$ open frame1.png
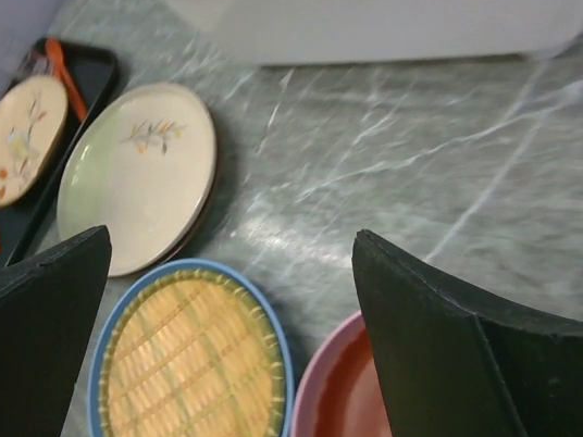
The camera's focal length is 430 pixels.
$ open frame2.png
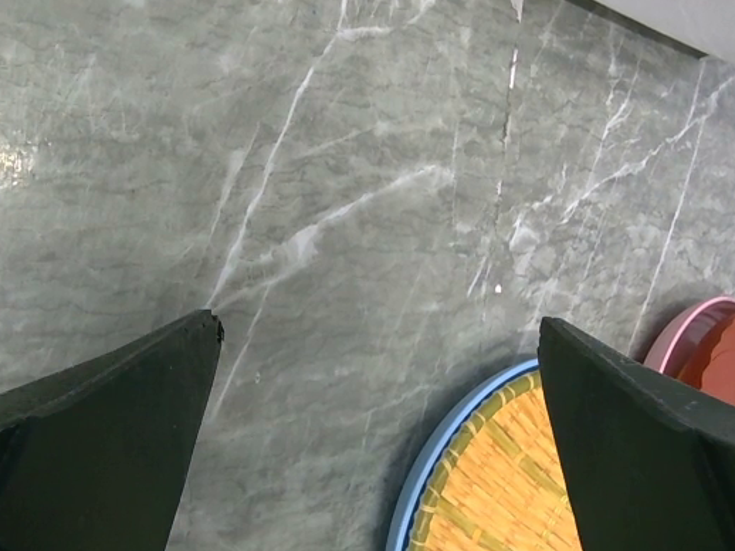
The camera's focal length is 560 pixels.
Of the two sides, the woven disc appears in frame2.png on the right.
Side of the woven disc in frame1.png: left.
